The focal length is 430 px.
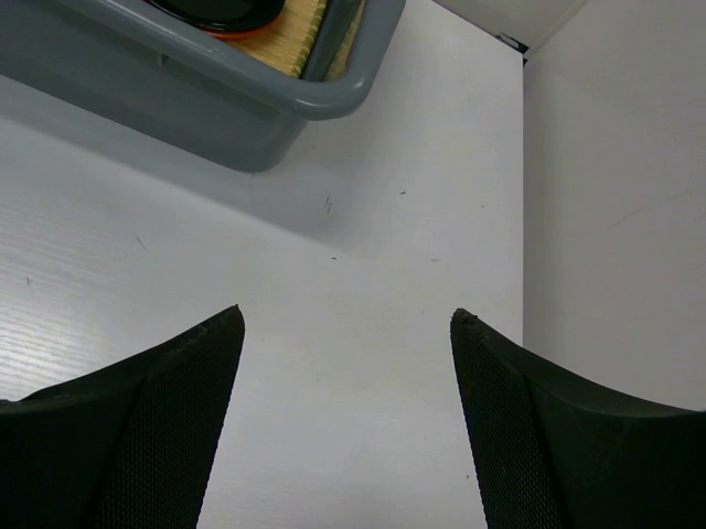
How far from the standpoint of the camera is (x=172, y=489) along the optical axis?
9.6 cm

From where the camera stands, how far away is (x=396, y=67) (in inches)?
19.68

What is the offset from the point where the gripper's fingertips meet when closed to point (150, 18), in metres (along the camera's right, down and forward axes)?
(-0.105, -0.147, 0.075)

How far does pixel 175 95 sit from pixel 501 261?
1.137ft

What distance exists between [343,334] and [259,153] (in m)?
0.162

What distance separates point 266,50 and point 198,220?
18.4cm

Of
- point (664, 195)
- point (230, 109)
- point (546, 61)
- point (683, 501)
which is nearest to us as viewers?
point (683, 501)

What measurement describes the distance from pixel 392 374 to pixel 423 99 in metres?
0.317

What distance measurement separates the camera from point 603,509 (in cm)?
6.0

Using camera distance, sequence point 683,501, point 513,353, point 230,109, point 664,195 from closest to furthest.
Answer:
point 683,501 → point 513,353 → point 230,109 → point 664,195

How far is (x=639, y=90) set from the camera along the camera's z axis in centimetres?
44.0

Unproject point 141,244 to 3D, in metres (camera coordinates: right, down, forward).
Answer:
(-0.164, -0.013, 0.319)

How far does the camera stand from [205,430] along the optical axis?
115 mm

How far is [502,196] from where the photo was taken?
50.3cm

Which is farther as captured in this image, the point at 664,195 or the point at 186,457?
the point at 664,195

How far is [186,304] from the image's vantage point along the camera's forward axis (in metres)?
0.318

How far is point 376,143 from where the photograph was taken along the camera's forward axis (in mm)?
448

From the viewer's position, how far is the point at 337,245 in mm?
389

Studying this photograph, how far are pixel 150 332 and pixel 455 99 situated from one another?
0.424m

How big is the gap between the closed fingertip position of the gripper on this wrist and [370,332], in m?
0.229

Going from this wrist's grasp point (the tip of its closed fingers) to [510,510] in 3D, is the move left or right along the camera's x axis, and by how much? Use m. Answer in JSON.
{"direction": "right", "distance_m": 0.037}

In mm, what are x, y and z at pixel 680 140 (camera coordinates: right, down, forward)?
(282, -108, 380)

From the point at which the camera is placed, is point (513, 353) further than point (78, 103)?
No

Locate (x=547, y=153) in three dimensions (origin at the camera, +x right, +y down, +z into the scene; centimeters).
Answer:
(23.2, -13.5, 54.0)

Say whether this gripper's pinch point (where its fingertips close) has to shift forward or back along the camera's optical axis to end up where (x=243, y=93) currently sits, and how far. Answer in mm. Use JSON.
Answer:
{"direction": "forward", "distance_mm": 101}

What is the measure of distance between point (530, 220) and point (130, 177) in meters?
0.425

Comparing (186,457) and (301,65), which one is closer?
(186,457)
